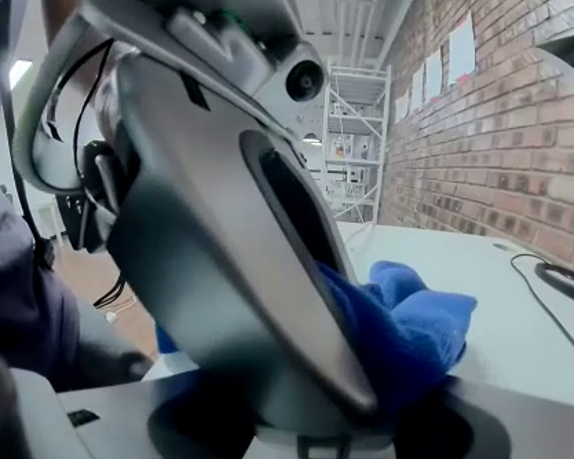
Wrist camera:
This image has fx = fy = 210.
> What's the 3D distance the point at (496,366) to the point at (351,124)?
7.8 ft.
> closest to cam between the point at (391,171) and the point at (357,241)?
The point at (357,241).
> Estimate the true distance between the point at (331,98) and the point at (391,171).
3.4 ft.
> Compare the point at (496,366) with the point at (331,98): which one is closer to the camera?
The point at (496,366).
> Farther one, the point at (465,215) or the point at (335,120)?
The point at (335,120).
